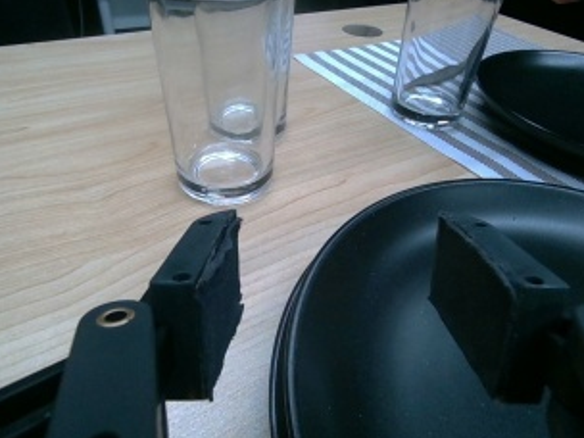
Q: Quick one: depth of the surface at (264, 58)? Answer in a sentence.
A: The surface at (264, 58) has a depth from the camera of 0.194 m.
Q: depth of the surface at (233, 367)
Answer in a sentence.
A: The depth at the surface at (233, 367) is 0.165 m.
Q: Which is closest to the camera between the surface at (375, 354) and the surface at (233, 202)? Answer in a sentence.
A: Between the surface at (375, 354) and the surface at (233, 202), the one closer to the camera is the surface at (375, 354).
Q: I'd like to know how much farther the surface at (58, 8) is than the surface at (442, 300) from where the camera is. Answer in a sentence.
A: The offset in depth of the surface at (58, 8) relative to the surface at (442, 300) is 1.239 m.
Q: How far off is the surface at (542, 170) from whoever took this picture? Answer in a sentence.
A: Relative to the camera, the surface at (542, 170) sits at a depth of 0.285 m.
